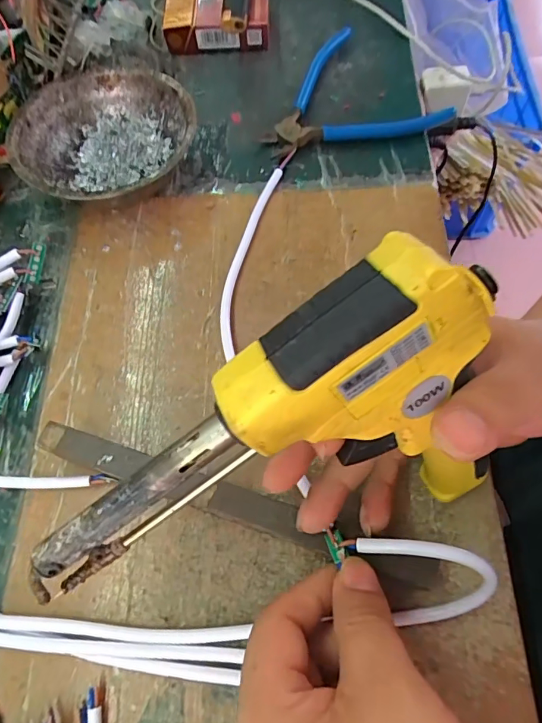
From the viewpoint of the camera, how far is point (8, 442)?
279 millimetres

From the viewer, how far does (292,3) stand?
0.42 metres

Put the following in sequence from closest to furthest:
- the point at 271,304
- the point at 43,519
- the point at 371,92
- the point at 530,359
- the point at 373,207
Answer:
the point at 530,359, the point at 43,519, the point at 271,304, the point at 373,207, the point at 371,92

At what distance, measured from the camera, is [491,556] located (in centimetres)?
23.8

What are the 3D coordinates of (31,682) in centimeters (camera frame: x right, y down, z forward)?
(-11.7, 15.7, 22.6)

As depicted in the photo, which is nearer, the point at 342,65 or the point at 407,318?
the point at 407,318

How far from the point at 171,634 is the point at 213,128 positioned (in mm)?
352

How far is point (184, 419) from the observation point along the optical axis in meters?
0.27

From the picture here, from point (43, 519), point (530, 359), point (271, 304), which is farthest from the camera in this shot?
point (271, 304)

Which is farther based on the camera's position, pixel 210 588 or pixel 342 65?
pixel 342 65

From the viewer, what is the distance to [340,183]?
1.124 ft

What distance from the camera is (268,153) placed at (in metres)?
0.36

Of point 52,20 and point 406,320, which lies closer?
point 406,320

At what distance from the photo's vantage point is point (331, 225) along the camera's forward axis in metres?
0.32

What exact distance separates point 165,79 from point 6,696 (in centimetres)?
39.0

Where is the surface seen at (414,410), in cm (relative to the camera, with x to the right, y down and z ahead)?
(5.2, 1.8, 16.7)

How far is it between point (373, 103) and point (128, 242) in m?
0.23

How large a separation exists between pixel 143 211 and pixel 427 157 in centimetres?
21.5

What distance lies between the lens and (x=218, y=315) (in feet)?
0.99

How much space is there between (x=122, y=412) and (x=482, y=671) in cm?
23.0

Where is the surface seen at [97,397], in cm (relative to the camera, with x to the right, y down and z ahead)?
(-10.6, 2.2, 28.4)

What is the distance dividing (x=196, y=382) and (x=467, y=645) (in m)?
0.20

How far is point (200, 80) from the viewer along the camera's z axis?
39.6 cm
